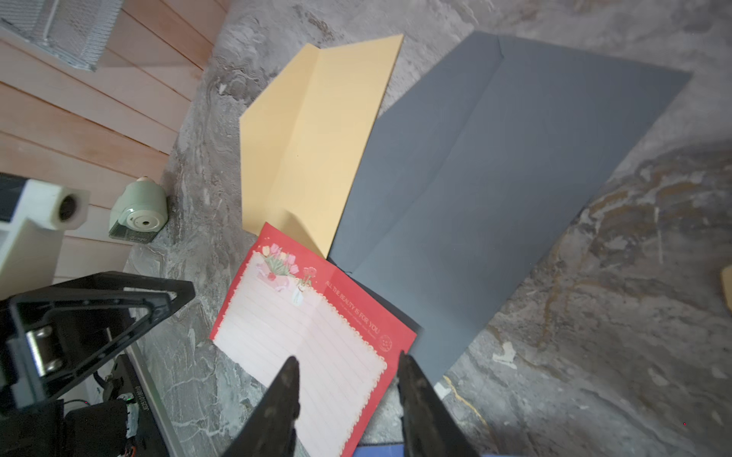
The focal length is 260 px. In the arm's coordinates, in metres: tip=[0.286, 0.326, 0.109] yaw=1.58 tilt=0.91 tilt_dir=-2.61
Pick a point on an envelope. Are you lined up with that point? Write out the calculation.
Envelope: at (494, 149)
Going straight down, the gripper lands at: (429, 342)
Gap right in the image ≈ 0.055 m
Gap up in the image ≈ 0.118 m
Image right, in the arm's axes = (cos(yaw), sin(yaw)) = (cos(1.58), sin(1.58)) = (-0.009, 1.000)
Image up, in the arm's axes = (-sin(yaw), cos(yaw)) = (-1.000, -0.009)
Move = gap right × image right + gap up × image up = 0.055 × (-0.009, 1.000) + 0.118 × (-1.000, -0.009) = (-0.118, 0.054) m
Goal = tip + move = (0.286, 0.326) + (-0.118, 0.054) = (0.168, 0.380) m
Distance to move = √((-0.118)² + 0.054²) = 0.130 m
Lined up (within 0.02 m)? 0.130 ≥ 0.02, so no
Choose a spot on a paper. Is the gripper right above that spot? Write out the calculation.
Paper: at (296, 308)
Going straight down, the gripper lands at: (429, 342)
Gap right in the image ≈ -0.124 m
Gap up in the image ≈ 0.019 m
Image right, in the arm's axes = (cos(yaw), sin(yaw)) = (cos(1.58), sin(1.58)) = (-0.009, 1.000)
Image up, in the arm's axes = (-sin(yaw), cos(yaw)) = (-1.000, -0.009)
Move = gap right × image right + gap up × image up = -0.124 × (-0.009, 1.000) + 0.019 × (-1.000, -0.009) = (-0.018, -0.124) m
Goal = tip + move = (0.286, 0.326) + (-0.018, -0.124) = (0.268, 0.202) m
Distance to move = √((-0.018)² + (-0.124)²) = 0.125 m
Lined up (within 0.02 m)? 0.125 ≥ 0.02, so no
